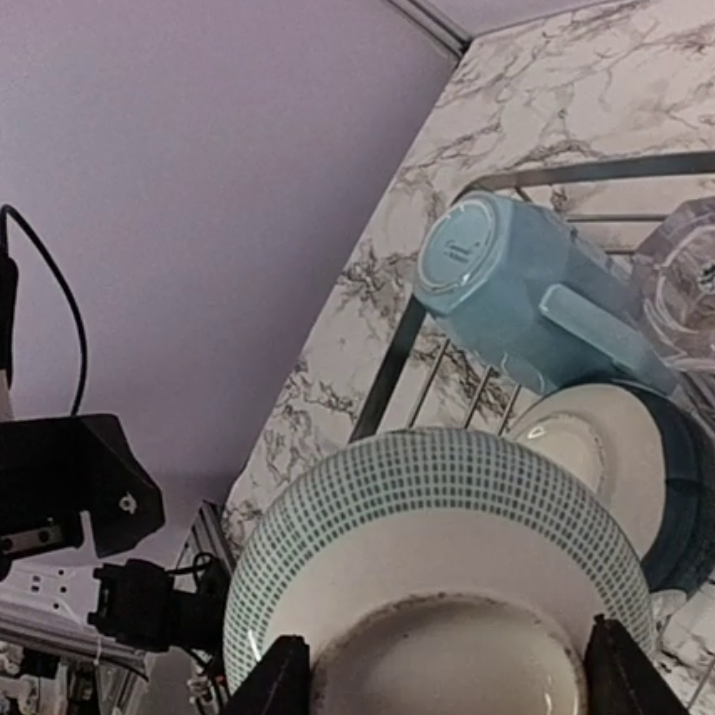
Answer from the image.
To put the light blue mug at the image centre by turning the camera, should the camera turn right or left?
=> Right
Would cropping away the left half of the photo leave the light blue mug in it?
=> Yes
